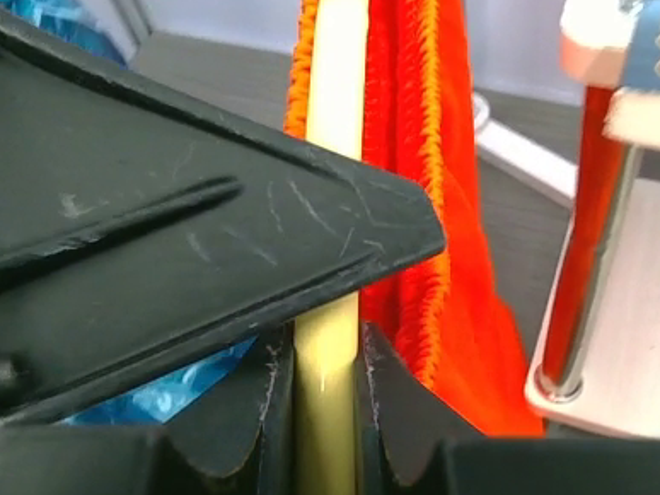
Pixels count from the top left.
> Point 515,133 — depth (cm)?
61.1 centimeters
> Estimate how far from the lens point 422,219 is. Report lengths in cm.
11.6 centimeters
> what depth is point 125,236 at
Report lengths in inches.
4.1 inches
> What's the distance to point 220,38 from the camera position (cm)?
81.9 centimeters
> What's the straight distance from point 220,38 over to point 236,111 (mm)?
138 millimeters
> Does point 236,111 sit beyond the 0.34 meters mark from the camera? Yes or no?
Yes
